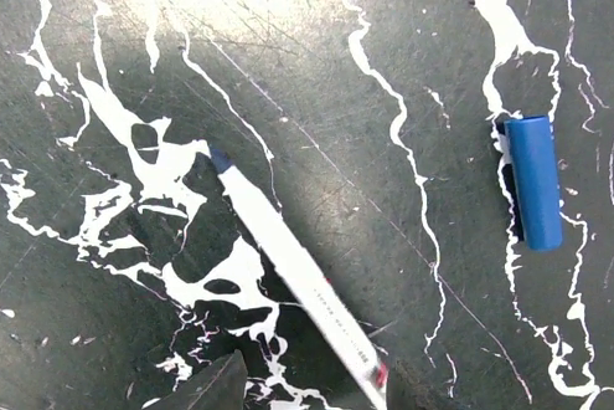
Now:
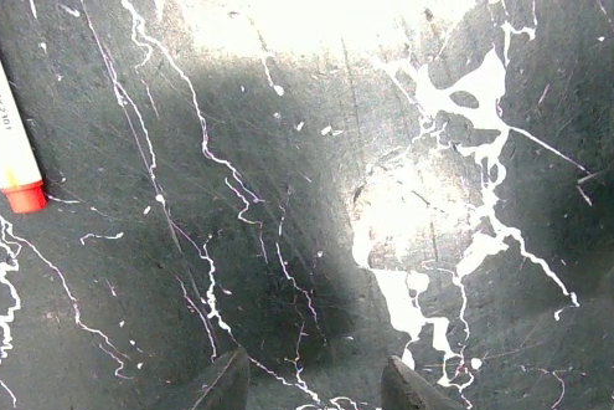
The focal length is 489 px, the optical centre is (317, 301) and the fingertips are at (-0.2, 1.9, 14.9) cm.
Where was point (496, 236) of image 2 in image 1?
[294, 399]
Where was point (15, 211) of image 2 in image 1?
out of view
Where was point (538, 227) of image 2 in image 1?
[338, 383]
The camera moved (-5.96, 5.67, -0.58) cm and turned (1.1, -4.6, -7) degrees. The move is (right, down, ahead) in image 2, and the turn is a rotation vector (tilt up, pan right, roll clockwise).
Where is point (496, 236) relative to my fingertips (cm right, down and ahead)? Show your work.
In image 1: (294, 399)
Lens distortion: small
Without the rotation = (294, 399) rotated by (-1.1, 4.6, 7) degrees = (321, 407)
Parallax in x = 321 - 496 = -175 px
Pixels from centre = 321 - 317 = 4 px
Depth = (focal length · move right - pixels from centre · move ahead) / parallax = (489 · (-5.96) - 4 · (-0.58)) / (-175) = (-2914.44 - (-2.32)) / (-175) = -2912.12 / (-175) = 16.6 cm
Right of the camera = (x - centre x) · depth / focal length = (496 - 317) · 16.6 / 489 = 6.1 cm
Down from the camera = (y - centre y) · depth / focal length = (236 - 301) · 16.6 / 489 = -2.2 cm
From the fingertips = (right, down, depth) - fingertips = (6.1, -2.2, 16.6) - (-0.2, 1.9, 14.9) = (6.3, -4.1, 1.7) cm
Between the fingers? no
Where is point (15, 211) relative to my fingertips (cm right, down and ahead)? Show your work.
In image 1: out of view, so can't triangulate
Depth by eye ≈ 13.5 cm
Right of the camera ≈ -8.5 cm
Down from the camera ≈ -2.5 cm
From the fingertips = (right, down, depth) - fingertips = (-8.5, -2.5, 13.5) - (-0.2, 1.9, 14.9) = (-8.3, -4.4, -1.4) cm
Between the fingers? no
